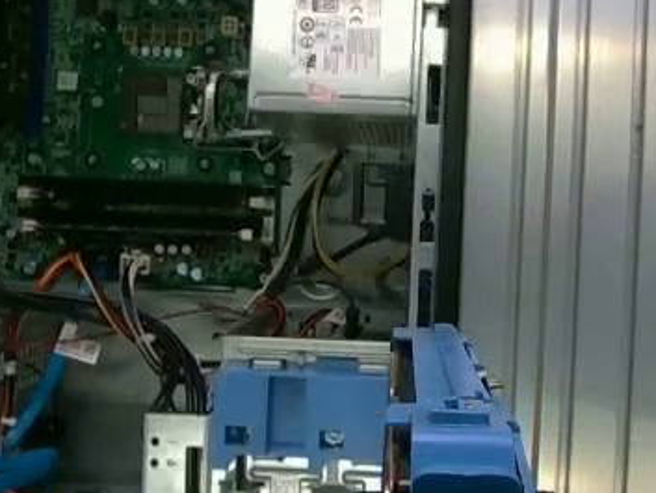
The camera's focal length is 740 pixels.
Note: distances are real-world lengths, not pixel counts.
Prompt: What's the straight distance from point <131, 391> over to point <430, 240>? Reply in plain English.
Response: Straight-line distance, point <131, 391> to point <430, 240>: 281 millimetres.

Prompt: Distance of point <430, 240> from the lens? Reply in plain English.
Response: The depth of point <430, 240> is 331 millimetres.

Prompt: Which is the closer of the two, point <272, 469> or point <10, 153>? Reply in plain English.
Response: From the camera's viewpoint, the closer of point <272, 469> and point <10, 153> is point <272, 469>.

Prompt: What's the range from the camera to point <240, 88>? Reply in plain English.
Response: Point <240, 88> is at a depth of 493 millimetres.

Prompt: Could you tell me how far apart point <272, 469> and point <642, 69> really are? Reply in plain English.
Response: The real-world distance between point <272, 469> and point <642, 69> is approximately 357 millimetres.

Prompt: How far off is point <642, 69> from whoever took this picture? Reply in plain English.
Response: In this image, the depth of point <642, 69> is roughly 484 millimetres.

